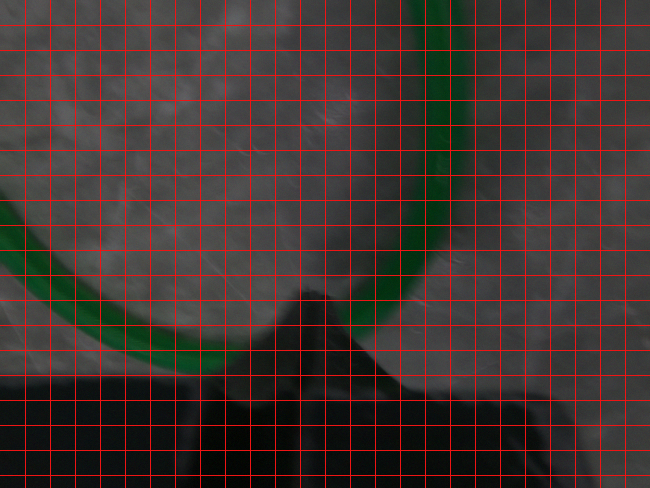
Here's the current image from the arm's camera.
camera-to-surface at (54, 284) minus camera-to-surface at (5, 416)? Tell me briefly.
by 15.3 centimetres
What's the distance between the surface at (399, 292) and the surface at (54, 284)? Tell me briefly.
About 14.1 centimetres.
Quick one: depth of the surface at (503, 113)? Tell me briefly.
12.2 centimetres from the camera.
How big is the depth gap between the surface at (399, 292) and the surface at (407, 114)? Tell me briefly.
Around 2.1 centimetres deeper.
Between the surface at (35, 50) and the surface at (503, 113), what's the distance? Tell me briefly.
About 14.6 centimetres apart.
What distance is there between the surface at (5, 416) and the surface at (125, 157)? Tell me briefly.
They're about 13.9 centimetres apart.
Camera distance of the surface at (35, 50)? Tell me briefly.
Roughly 14.6 centimetres.
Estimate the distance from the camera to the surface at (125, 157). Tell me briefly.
It's roughly 15.7 centimetres from the lens.
